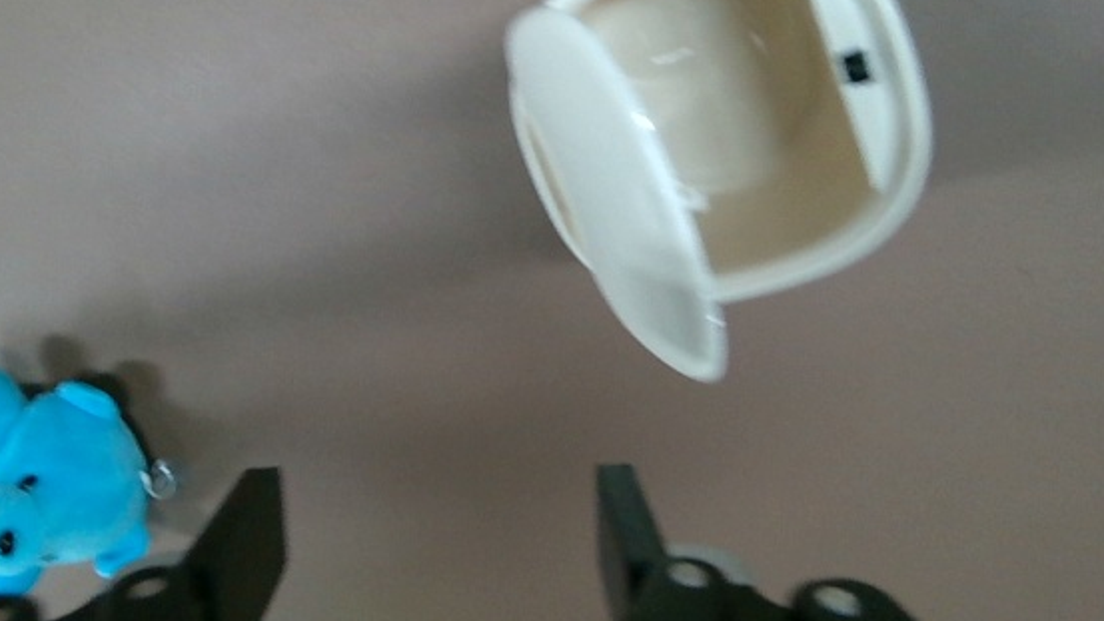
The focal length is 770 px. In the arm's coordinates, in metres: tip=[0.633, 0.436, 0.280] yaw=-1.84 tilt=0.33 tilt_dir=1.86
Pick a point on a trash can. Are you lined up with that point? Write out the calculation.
Trash can: pixel (743, 118)
Spot straight below the gripper: (576, 243)
Error right in the picture ≈ 0.059 m
Error up in the picture ≈ 0.024 m
Picture right, in the arm's axes = (cos(yaw), sin(yaw)) = (cos(-1.84), sin(-1.84)) = (-0.266, -0.964)
Picture up, in the arm's axes = (-sin(yaw), cos(yaw)) = (0.964, -0.266)
Move = error right * picture right + error up * picture up = 0.059 * (-0.266, -0.964) + 0.024 * (0.964, -0.266) = (0.007, -0.063) m
Target = tip + move = (0.633, 0.436) + (0.007, -0.063) = (0.640, 0.373) m
Length of the move = sqrt(0.007^2 + (-0.063)^2) = 0.063 m
Lined up (within 0.02 m)? 0.063 >= 0.02, so no
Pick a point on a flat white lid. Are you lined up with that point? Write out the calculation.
Flat white lid: pixel (615, 198)
Spot straight below the gripper: (576, 243)
Error right in the picture ≈ 0.019 m
Error up in the picture ≈ 0.027 m
Picture right, in the arm's axes = (cos(yaw), sin(yaw)) = (cos(-1.84), sin(-1.84)) = (-0.266, -0.964)
Picture up, in the arm's axes = (-sin(yaw), cos(yaw)) = (0.964, -0.266)
Move = error right * picture right + error up * picture up = 0.019 * (-0.266, -0.964) + 0.027 * (0.964, -0.266) = (0.021, -0.025) m
Target = tip + move = (0.633, 0.436) + (0.021, -0.025) = (0.654, 0.411) m
Length of the move = sqrt(0.021^2 + (-0.025)^2) = 0.033 m
Lined up (within 0.02 m)? 0.033 >= 0.02, so no
